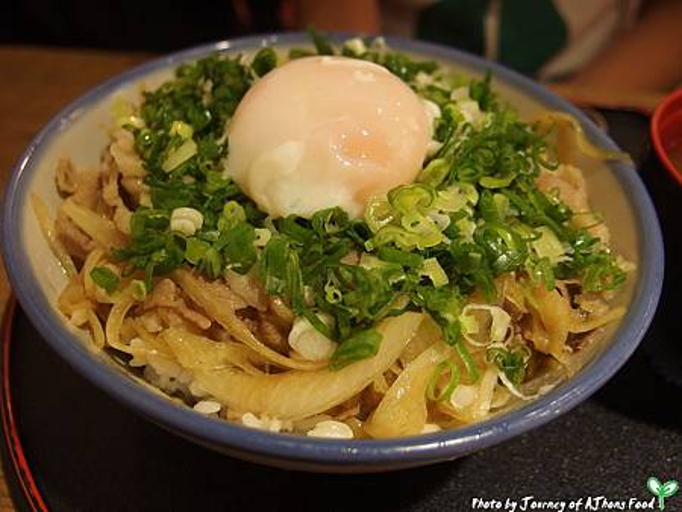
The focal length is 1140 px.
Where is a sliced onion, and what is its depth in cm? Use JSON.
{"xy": [308, 385], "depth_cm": 26.7}
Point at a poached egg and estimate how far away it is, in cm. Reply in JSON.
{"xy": [326, 137], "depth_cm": 28.6}
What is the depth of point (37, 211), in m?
0.302
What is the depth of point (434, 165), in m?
0.298
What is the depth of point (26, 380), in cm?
30.9
